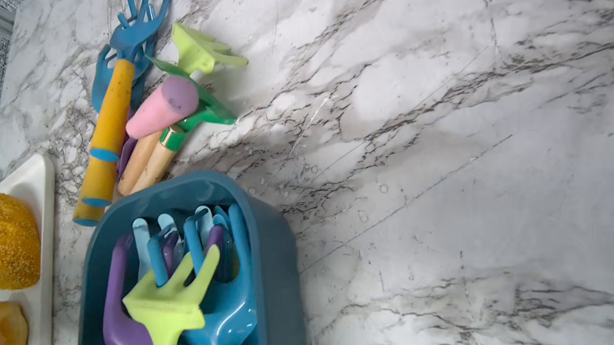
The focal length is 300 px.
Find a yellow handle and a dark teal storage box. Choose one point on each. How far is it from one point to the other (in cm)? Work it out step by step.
Yellow handle: pixel (107, 141), depth: about 29.1 cm
Dark teal storage box: pixel (207, 188), depth: about 19.2 cm
Offset in the image plane: about 13.9 cm
Depth offset = 29.1 - 19.2 = 9.9 cm
Total distance = sqrt(offset in the image plane^2 + depth offset^2) = sqrt(13.9^2 + 9.9^2) = 17.1 cm
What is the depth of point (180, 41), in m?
0.268
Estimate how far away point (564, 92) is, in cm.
16.0
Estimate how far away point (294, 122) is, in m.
0.240
